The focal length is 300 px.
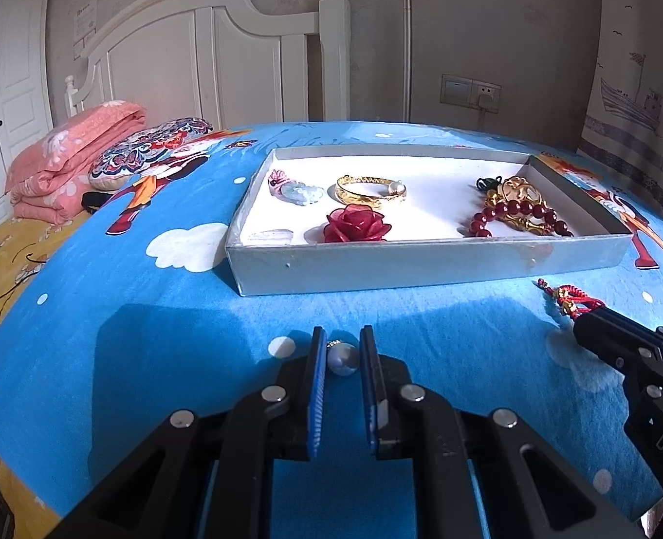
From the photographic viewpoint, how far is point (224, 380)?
0.12 m

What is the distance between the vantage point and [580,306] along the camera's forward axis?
13.3 centimetres

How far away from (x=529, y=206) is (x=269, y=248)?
19.6 centimetres

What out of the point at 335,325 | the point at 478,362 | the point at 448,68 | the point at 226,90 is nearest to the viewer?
the point at 478,362

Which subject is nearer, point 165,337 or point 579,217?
point 165,337

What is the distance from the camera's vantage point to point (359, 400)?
11.2 centimetres

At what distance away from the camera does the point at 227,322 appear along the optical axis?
5.78 inches

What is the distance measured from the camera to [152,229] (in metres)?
0.23

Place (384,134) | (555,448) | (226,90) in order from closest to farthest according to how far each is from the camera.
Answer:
(555,448) → (384,134) → (226,90)

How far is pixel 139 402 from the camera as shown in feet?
0.35

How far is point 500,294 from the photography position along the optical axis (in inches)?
6.03

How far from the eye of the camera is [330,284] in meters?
0.15

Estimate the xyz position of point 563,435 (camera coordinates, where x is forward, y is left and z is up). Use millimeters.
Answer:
(84, -98, -72)

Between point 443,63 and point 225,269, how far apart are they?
0.83 m

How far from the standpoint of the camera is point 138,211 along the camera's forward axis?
0.852ft

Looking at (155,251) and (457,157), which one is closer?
(155,251)

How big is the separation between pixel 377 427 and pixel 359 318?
7.9 cm

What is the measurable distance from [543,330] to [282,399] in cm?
13.8

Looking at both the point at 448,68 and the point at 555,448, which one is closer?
the point at 555,448

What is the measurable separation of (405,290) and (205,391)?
0.11 meters

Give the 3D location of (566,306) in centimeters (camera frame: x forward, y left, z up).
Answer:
(13.4, -13.6, -2.2)

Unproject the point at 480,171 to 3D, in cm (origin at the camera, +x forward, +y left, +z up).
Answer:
(28.1, -15.9, 10.4)

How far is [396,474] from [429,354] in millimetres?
58
